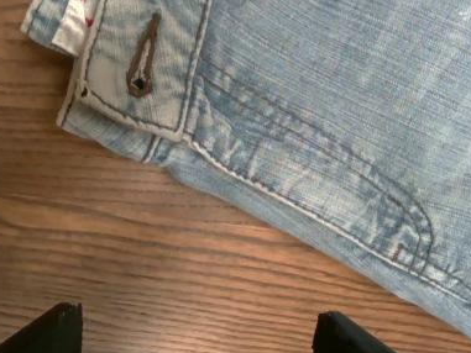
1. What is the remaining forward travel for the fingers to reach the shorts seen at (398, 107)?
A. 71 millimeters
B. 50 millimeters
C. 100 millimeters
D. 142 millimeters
C
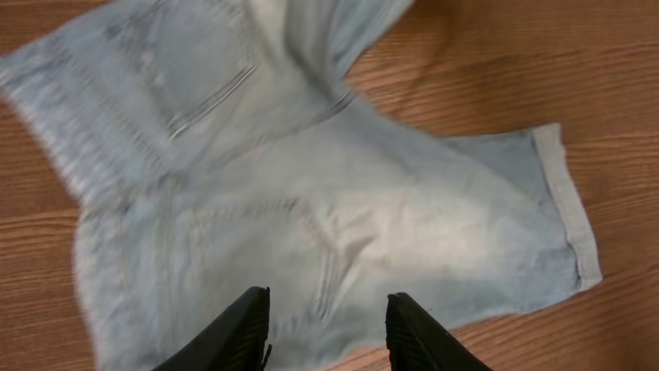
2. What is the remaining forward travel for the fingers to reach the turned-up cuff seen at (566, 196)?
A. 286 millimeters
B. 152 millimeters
A
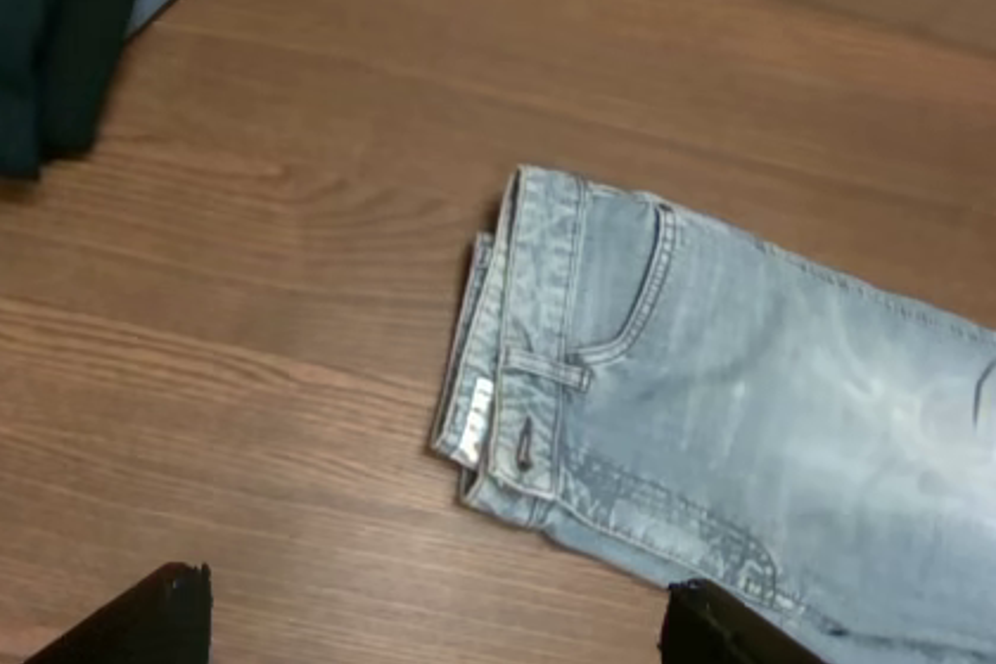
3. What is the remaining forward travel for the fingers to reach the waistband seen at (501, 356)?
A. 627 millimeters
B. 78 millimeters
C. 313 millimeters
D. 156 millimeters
C
